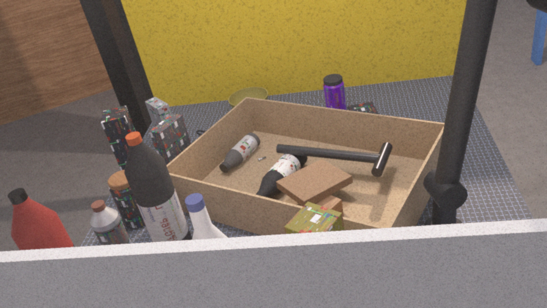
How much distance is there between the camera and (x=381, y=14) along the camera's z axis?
1.555 metres

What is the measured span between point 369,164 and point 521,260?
0.759 metres

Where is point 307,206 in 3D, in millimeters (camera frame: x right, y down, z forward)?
(62, 94, 888)

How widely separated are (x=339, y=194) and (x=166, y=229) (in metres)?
0.427

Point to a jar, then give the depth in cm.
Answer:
(125, 200), 120.2 cm

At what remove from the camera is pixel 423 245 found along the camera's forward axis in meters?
0.557

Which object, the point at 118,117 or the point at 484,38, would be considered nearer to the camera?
the point at 484,38

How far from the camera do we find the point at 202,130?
5.334 ft

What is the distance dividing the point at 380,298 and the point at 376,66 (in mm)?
1162

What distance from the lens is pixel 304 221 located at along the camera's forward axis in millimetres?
856

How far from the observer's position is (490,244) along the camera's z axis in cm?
54.7

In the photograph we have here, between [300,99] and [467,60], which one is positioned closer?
[467,60]

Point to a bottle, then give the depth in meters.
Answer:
(280,173), 1.252 meters

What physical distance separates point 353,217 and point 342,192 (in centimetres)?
9.9

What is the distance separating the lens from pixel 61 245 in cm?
95.7

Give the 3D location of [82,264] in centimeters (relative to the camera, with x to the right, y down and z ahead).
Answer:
(-24.4, 14.2, 63.1)

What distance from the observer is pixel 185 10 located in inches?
63.27

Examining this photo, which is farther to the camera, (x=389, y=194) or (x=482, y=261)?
(x=389, y=194)

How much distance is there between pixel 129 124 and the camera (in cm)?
138.4
